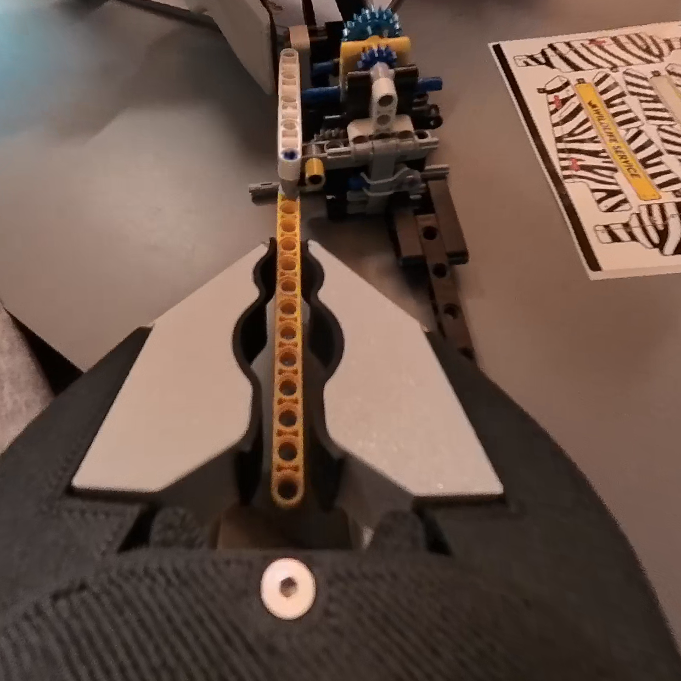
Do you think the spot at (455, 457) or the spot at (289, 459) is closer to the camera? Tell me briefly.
It's the spot at (455, 457).

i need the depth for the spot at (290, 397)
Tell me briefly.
Roughly 11.6 cm from the viewpoint.

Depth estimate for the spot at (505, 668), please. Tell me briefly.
The camera is 5.1 cm from the spot at (505, 668).

